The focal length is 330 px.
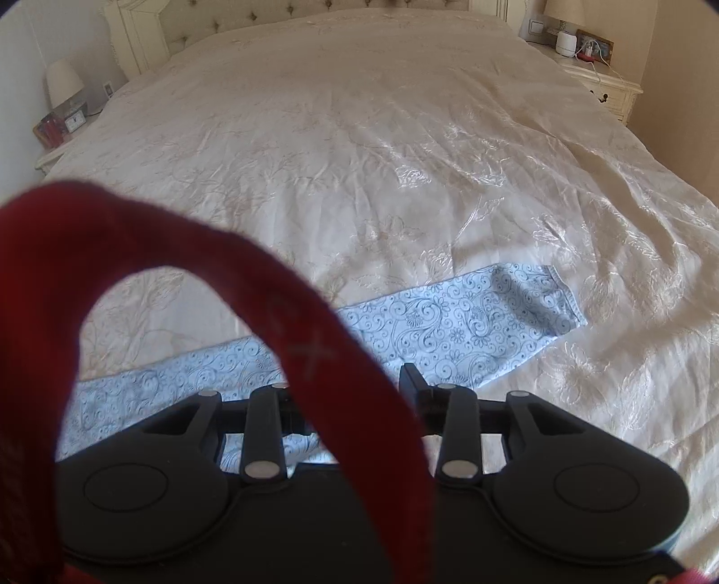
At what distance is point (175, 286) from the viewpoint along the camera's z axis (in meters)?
0.364

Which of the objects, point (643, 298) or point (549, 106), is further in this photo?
point (549, 106)

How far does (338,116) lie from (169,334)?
1.604 ft

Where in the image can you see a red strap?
(314,354)

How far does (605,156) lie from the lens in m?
0.435

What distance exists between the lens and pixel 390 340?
31.2 centimetres

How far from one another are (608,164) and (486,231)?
284 millimetres

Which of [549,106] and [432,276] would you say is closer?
[432,276]

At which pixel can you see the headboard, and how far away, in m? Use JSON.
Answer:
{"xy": [314, 9], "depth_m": 0.967}

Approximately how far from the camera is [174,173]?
51.5cm

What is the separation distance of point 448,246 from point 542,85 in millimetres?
630

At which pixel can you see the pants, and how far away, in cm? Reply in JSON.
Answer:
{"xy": [458, 332], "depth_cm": 31.2}

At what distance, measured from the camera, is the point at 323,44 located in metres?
0.811

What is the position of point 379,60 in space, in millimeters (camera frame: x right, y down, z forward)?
(44, -636, 743)

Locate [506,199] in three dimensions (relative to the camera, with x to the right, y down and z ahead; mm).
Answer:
(188, -128, 401)

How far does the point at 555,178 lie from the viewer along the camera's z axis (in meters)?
0.413

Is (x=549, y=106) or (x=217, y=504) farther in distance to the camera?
(x=549, y=106)

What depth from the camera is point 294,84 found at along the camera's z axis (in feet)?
2.268

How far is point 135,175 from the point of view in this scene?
53.0cm

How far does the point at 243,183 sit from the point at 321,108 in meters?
0.270
